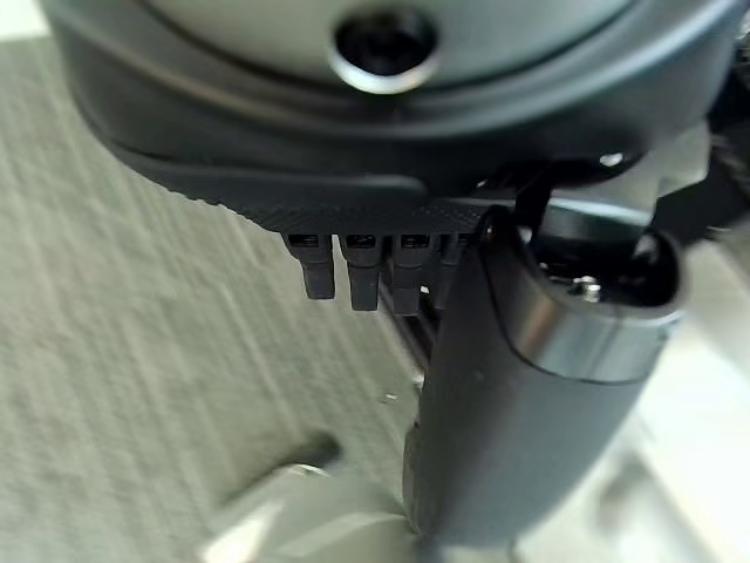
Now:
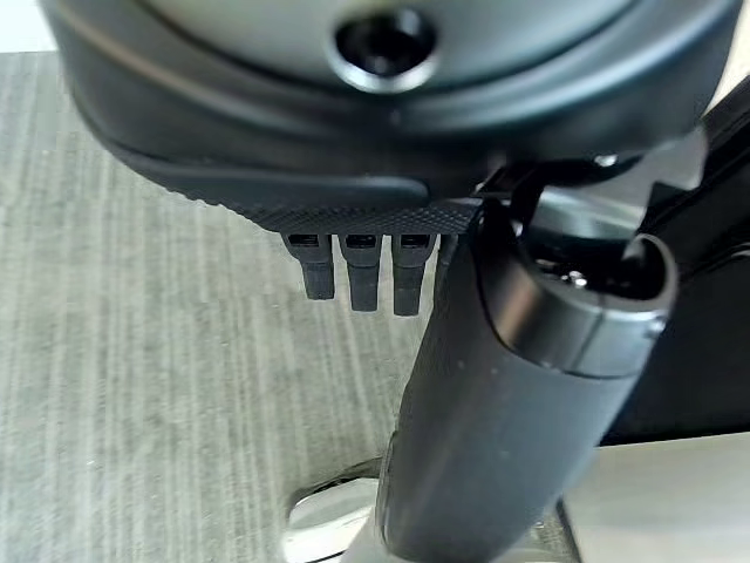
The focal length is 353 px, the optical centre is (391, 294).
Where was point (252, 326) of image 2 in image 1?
[121, 346]
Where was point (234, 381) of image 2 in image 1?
[119, 408]
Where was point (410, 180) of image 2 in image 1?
on the gripper
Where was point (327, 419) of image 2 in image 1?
[233, 413]
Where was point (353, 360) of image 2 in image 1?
[246, 349]
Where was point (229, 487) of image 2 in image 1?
[145, 511]
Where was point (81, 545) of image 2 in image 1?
out of view
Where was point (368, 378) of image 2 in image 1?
[266, 361]
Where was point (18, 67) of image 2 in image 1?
out of view
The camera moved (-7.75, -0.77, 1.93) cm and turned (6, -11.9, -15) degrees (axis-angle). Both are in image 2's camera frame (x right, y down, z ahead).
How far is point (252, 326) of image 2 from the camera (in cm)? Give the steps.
Match in image 1: (121, 346)
Lens distortion: small
Corrected for the turn = (121, 346) rotated by (-6, 11.9, 15) degrees = (212, 320)
Parallax in x = 212 - 252 = -40 px
Pixels from centre = 212 - 391 = -179 px
Depth = (focal length * move right - pixels from centre * move ahead) / parallax = (353 * (-7.75) - (-179) * 1.93) / (-40) = (-2735.75 - (-345.47)) / (-40) = -2390.28 / (-40) = 59.8 cm
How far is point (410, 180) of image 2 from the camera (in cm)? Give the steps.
Match in image 1: it moves with the camera, so can't triangulate
Depth ≈ 5.3 cm
